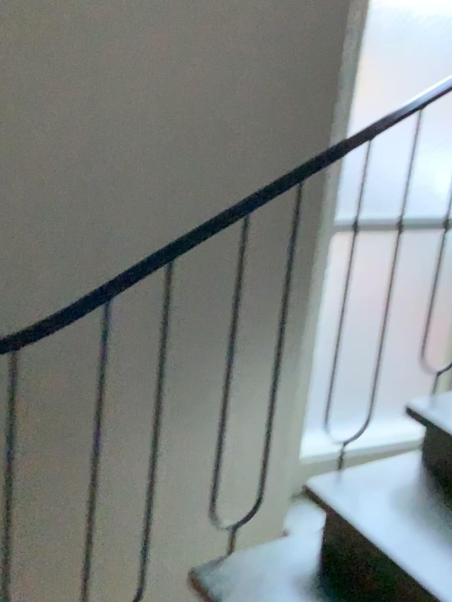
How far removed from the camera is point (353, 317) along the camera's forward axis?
2.59m

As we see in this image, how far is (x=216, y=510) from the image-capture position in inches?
91.5

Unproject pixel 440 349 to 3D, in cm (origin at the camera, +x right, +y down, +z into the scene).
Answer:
(77, 17, 283)

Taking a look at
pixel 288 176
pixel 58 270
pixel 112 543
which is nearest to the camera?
pixel 288 176

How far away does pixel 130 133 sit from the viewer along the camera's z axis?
180 cm

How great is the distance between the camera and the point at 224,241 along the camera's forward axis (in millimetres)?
1987

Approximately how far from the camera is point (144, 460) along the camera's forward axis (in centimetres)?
215

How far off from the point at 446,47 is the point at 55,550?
1.88 meters

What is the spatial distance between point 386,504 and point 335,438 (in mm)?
669

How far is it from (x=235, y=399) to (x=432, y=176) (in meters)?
0.81

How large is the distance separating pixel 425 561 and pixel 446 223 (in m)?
0.80

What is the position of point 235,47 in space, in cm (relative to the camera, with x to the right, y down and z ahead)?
(2, -62, 183)

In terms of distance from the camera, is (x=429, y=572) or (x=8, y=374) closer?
(x=429, y=572)

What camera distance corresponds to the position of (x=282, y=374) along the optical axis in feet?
7.42

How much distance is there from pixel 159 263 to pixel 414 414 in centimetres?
78

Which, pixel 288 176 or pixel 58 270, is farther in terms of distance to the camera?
pixel 58 270

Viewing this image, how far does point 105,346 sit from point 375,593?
0.86 m

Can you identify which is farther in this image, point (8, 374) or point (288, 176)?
point (8, 374)

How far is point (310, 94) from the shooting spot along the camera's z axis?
6.44ft

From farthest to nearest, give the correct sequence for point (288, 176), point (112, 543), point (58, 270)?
point (112, 543) → point (58, 270) → point (288, 176)

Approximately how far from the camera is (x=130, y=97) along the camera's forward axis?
1.77 metres

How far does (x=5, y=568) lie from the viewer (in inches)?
73.0

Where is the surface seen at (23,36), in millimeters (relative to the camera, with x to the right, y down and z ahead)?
(-440, -572, 1613)
